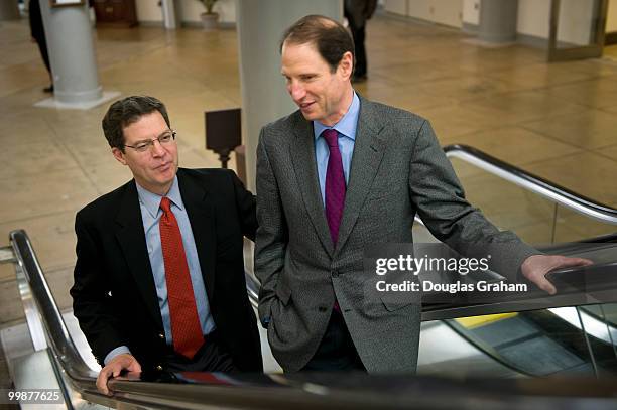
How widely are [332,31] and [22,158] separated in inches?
298

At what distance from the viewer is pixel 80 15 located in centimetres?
1047

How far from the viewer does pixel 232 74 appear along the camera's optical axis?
1273 cm

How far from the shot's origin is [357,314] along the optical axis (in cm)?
212

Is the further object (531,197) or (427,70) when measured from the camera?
(427,70)

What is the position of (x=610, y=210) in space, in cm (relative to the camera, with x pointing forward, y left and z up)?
(420, -179, -3)

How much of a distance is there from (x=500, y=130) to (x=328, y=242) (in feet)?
24.3

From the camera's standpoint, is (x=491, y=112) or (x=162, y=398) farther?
(x=491, y=112)

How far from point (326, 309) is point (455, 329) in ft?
8.78

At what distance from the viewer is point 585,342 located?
339cm

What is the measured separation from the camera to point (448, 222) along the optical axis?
6.81 feet

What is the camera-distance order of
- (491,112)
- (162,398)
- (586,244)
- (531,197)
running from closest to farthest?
(162,398)
(586,244)
(531,197)
(491,112)

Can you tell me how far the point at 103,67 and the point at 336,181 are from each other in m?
12.5

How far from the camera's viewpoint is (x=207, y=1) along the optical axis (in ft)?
57.3

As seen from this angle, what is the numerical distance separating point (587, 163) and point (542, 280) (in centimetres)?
627

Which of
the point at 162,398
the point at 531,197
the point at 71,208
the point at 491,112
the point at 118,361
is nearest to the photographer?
the point at 162,398

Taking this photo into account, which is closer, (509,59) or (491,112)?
(491,112)

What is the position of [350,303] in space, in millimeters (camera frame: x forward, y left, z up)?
(2119, -125, -296)

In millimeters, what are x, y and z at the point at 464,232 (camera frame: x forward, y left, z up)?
(2049, -451, -79)

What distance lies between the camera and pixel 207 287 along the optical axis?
95.3 inches

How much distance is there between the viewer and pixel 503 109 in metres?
9.91

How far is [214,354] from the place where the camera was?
251 cm

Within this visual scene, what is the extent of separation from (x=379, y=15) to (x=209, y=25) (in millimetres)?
4554
